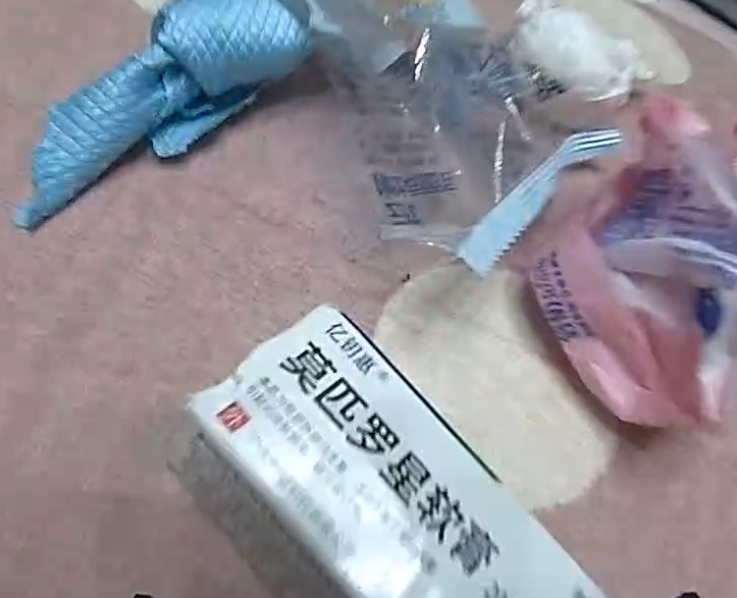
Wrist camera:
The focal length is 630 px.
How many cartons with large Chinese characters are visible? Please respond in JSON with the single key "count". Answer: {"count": 1}
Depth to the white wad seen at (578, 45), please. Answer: approximately 19.5 centimetres
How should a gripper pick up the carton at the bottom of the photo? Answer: It should grip the carton gently across its narrow sides so that the thin cardboard is not crushed.
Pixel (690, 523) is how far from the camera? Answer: approximately 15.5 centimetres
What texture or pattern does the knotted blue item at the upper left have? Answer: A quilted, diamond-like embossed pattern
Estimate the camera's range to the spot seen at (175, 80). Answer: approximately 17.1 centimetres
